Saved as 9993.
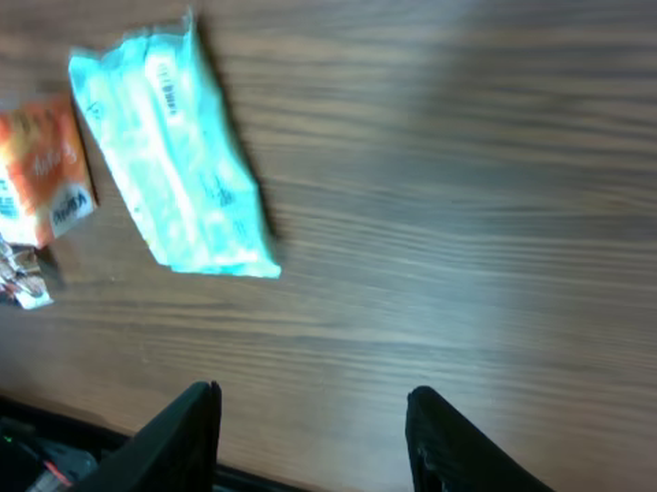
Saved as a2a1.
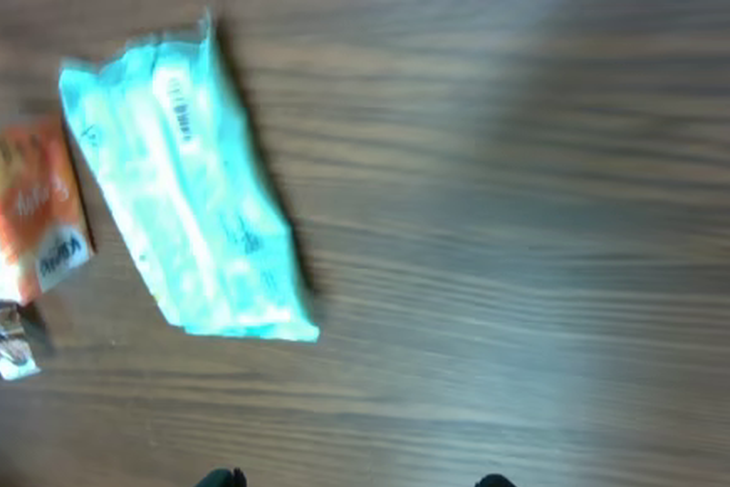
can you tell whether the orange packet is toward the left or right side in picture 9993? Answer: left
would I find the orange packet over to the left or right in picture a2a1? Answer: left
